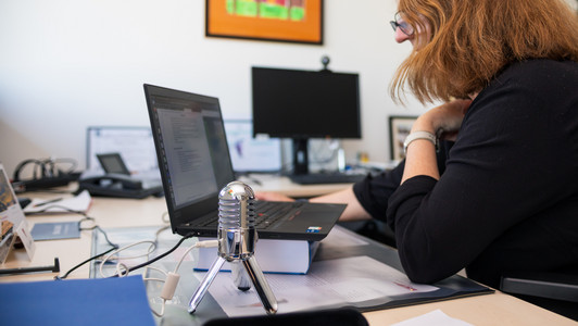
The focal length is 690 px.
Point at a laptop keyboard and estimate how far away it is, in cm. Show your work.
Pixel: (269, 213)
Opposite edges: (203, 225), (300, 208)
Apparent size = sqrt((300 - 203)**2 + (225 - 208)**2) = 98 px
True size ~ 15.8 cm
Depth = focal length * true size / apparent size = 690 * 15.8 / 98 = 111.2 cm
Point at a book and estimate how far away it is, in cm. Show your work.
Pixel: (267, 255)
Opposite edges: (193, 258), (314, 254)
Apparent size = sqrt((314 - 193)**2 + (258 - 254)**2) = 121 px
True size ~ 16.7 cm
Depth = focal length * true size / apparent size = 690 * 16.7 / 121 = 95.2 cm
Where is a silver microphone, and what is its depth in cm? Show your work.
Pixel: (237, 246)
Opposite edges: (235, 182), (240, 289)
Apparent size = sqrt((240 - 235)**2 + (289 - 182)**2) = 107 px
True size ~ 12.3 cm
Depth = focal length * true size / apparent size = 690 * 12.3 / 107 = 79.3 cm
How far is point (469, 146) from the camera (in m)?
0.928
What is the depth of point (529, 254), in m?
0.953
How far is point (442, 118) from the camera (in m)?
1.125
